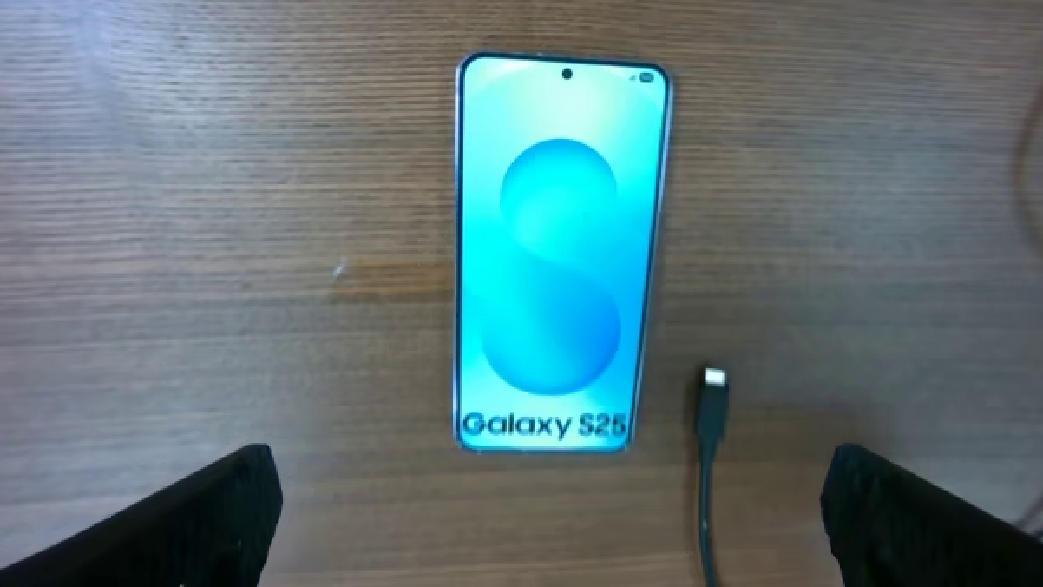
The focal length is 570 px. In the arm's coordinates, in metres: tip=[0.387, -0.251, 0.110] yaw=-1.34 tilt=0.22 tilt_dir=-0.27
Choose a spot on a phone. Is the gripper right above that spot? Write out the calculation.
Phone: at (559, 247)
Going straight down, the gripper lands at: (521, 290)
Offset right in the picture ~ 0.014 m
Offset up in the picture ~ 0.015 m
Picture right, in the arm's axes = (cos(yaw), sin(yaw)) = (cos(-1.34), sin(-1.34)) = (0.229, -0.973)
Picture up, in the arm's axes = (-sin(yaw), cos(yaw)) = (0.973, 0.229)
Move = offset right * picture right + offset up * picture up = 0.014 * (0.229, -0.973) + 0.015 * (0.973, 0.229) = (0.018, -0.010) m
Target = tip + move = (0.387, -0.251) + (0.018, -0.010) = (0.405, -0.261) m
Length of the move = sqrt(0.018**2 + (-0.010)**2) = 0.021 m
Lined up (within 0.02 m)? 0.021 >= 0.02, so no
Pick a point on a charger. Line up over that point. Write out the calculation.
Charger: at (712, 393)
Going straight down, the gripper lands at: (521, 290)
Offset right in the picture ~ 0.077 m
Offset up in the picture ~ -0.046 m
Picture right, in the arm's axes = (cos(yaw), sin(yaw)) = (cos(-1.34), sin(-1.34)) = (0.229, -0.973)
Picture up, in the arm's axes = (-sin(yaw), cos(yaw)) = (0.973, 0.229)
Move = offset right * picture right + offset up * picture up = 0.077 * (0.229, -0.973) + (-0.046) * (0.973, 0.229) = (-0.027, -0.085) m
Target = tip + move = (0.387, -0.251) + (-0.027, -0.085) = (0.360, -0.336) m
Length of the move = sqrt((-0.027)**2 + (-0.085)**2) = 0.089 m
Already lined up (within 0.02 m)? 0.089 >= 0.02, so no
